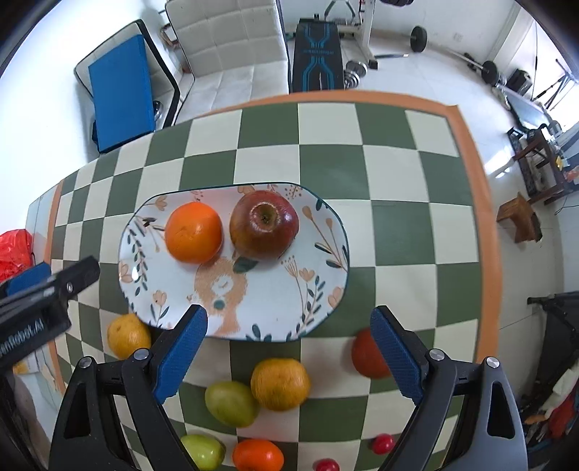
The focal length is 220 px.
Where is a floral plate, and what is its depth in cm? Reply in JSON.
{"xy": [278, 300], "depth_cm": 22.5}
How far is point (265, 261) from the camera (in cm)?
23.3
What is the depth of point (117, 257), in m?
0.263
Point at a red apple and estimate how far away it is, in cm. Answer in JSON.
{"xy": [264, 223], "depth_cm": 18.2}
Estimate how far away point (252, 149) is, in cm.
26.4
